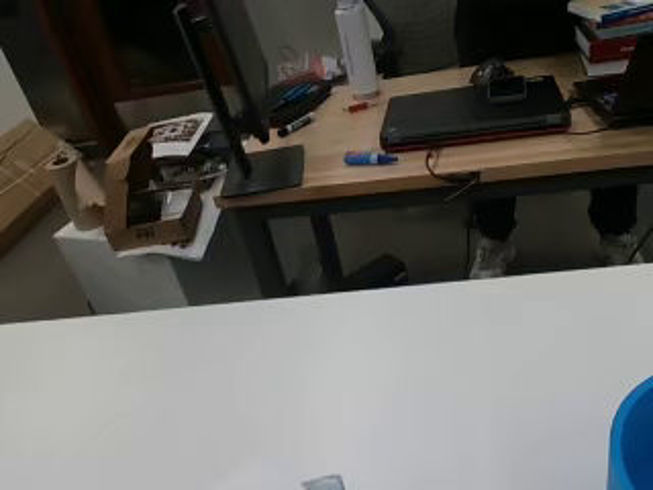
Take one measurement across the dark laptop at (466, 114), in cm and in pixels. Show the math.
True size ~ 35.8 cm
Edges: (384, 125), (564, 102)
Size in the image = sqrt((564 - 384)**2 + (125 - 102)**2) = 181 px
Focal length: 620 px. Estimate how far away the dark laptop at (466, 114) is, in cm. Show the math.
Distance from the camera = focal length * true size / size in the image = 620 * 35.8 / 181 = 122.6 cm
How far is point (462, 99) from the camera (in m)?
1.350
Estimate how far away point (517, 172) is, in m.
1.146
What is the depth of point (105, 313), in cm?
187.9
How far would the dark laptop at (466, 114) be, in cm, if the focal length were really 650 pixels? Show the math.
Distance from the camera = focal length * true size / size in the image = 650 * 35.8 / 181 = 128.6 cm
